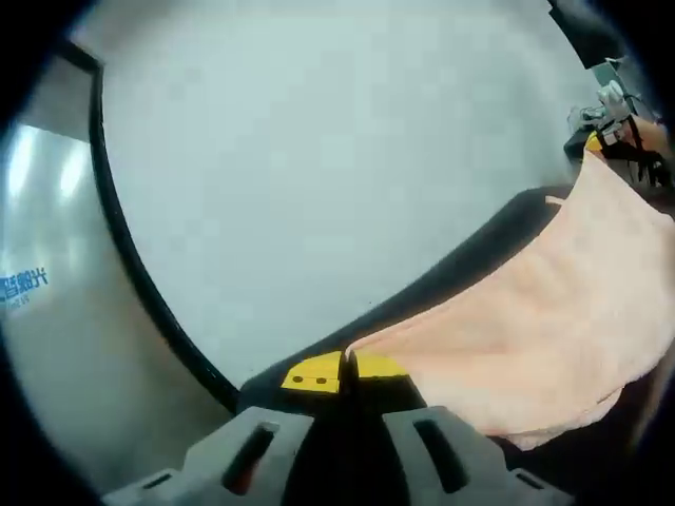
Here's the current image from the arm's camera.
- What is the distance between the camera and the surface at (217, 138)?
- approx. 0.450 m
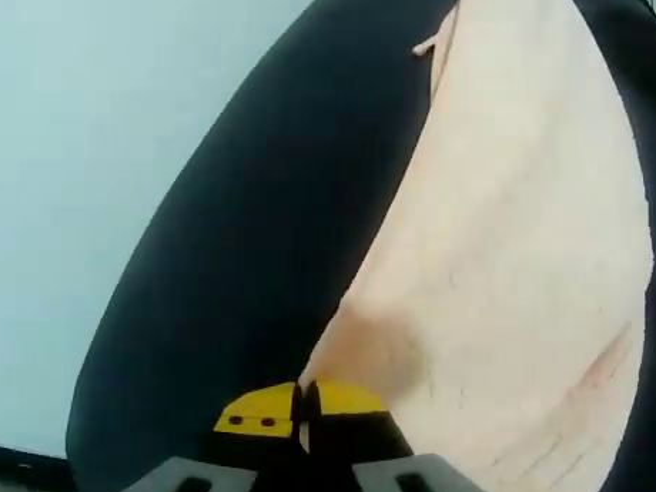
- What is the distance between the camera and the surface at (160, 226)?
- approx. 0.349 m
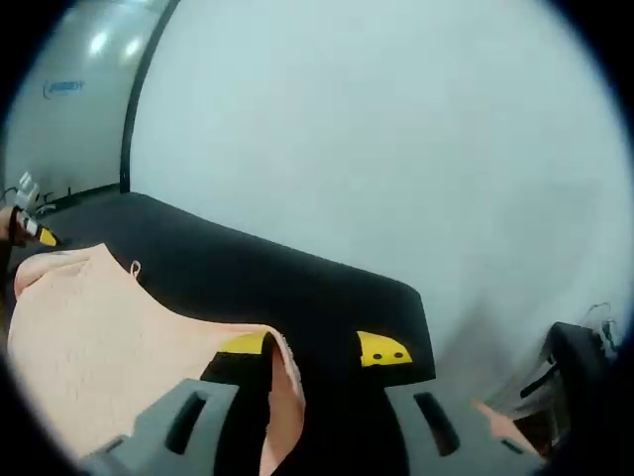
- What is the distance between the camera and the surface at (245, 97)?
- approx. 0.435 m
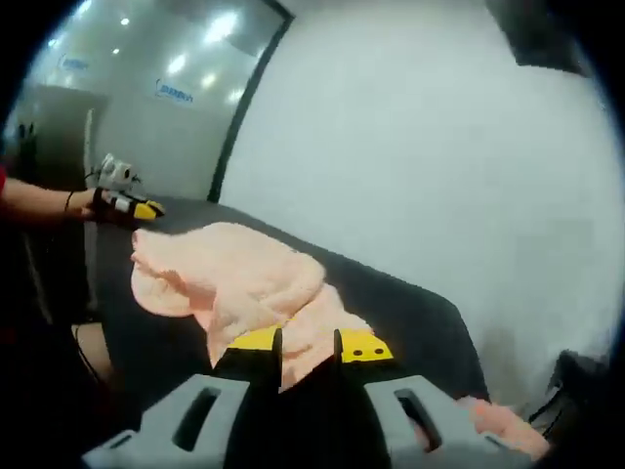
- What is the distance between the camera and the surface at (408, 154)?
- approx. 0.606 m
